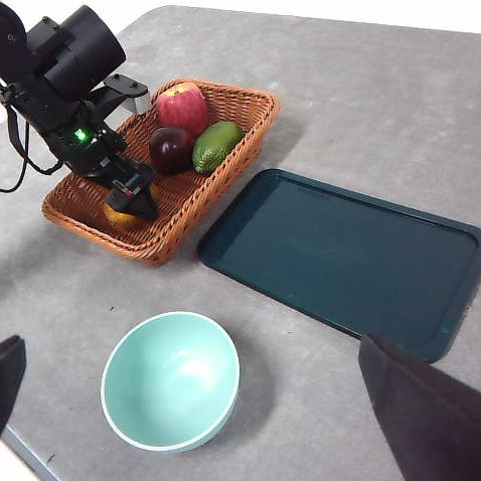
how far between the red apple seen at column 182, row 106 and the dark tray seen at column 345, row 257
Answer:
28.7 centimeters.
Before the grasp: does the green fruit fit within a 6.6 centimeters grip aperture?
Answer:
Yep.
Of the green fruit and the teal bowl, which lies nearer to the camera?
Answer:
The teal bowl.
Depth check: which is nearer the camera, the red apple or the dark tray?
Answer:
The dark tray.
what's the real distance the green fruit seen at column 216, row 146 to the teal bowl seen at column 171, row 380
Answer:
27.9 centimeters.
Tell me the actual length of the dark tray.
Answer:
27.1 centimeters.
